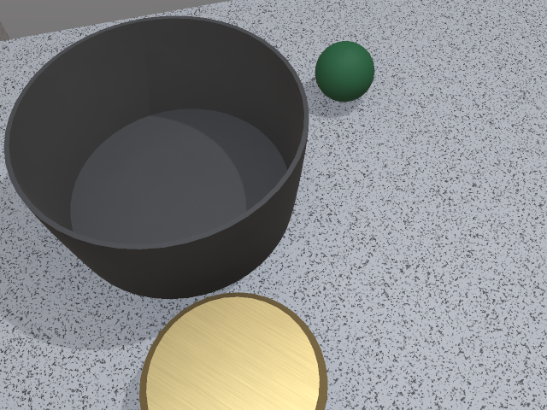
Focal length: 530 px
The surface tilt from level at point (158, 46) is 87 degrees.
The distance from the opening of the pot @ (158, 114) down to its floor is 0.071 metres.
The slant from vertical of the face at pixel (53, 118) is 4 degrees.
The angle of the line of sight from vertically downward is 32 degrees.
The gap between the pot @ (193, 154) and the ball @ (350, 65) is 0.042 metres.
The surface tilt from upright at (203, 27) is 2 degrees.
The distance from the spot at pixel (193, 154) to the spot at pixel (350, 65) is 0.116 metres.
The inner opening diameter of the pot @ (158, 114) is 0.148 metres.
